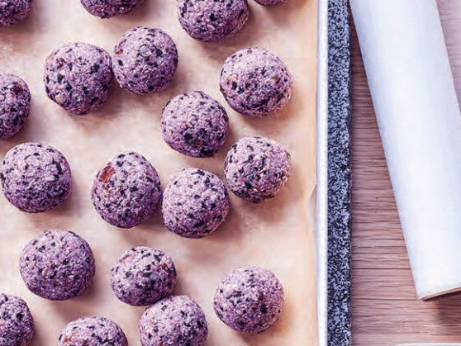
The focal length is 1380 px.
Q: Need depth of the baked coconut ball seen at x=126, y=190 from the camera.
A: 707 millimetres
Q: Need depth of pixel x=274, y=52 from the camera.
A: 729 millimetres
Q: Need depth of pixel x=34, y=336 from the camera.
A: 733 millimetres
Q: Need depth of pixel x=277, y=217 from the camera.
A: 722 millimetres
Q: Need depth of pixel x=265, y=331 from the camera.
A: 720 millimetres
